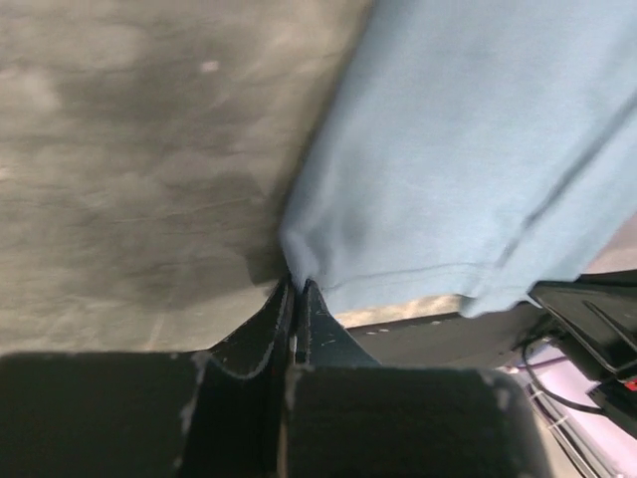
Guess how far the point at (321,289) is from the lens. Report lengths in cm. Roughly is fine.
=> 16 cm
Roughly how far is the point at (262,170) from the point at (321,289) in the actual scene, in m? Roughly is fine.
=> 0.06 m
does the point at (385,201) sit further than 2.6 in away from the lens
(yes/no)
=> yes
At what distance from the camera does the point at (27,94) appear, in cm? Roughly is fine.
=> 7 cm
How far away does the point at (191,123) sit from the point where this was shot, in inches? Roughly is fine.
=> 4 in
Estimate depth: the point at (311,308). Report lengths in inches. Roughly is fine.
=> 4 in
